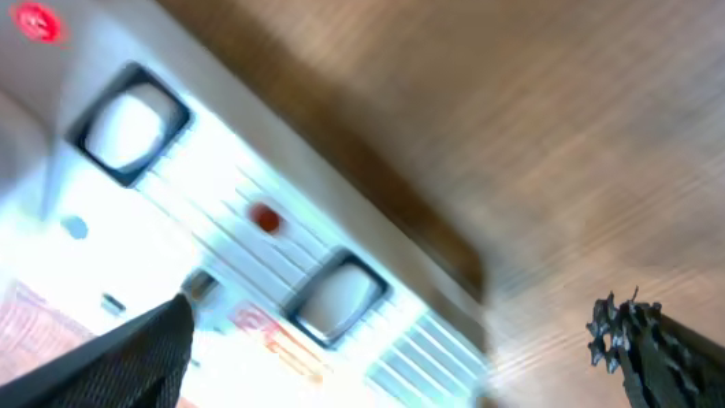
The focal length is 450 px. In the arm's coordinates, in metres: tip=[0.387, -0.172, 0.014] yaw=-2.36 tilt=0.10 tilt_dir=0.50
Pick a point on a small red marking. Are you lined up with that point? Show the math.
Small red marking: pixel (37, 22)
Where the gripper would land: (407, 310)
Error right in the image ≈ -0.067 m
Error up in the image ≈ 0.061 m
Image right, in the arm's axes = (cos(yaw), sin(yaw)) = (cos(-2.36), sin(-2.36)) = (-0.710, -0.704)
Image up, in the arm's axes = (-sin(yaw), cos(yaw)) = (0.704, -0.710)
Move = error right * image right + error up * image up = -0.067 * (-0.710, -0.704) + 0.061 * (0.704, -0.710) = (0.091, 0.004) m
Target = tip + move = (0.387, -0.172) + (0.091, 0.004) = (0.478, -0.168) m
Distance to move = sqrt(0.091^2 + 0.004^2) = 0.091 m
Lined up (within 0.02 m)? 0.091 >= 0.02, so no
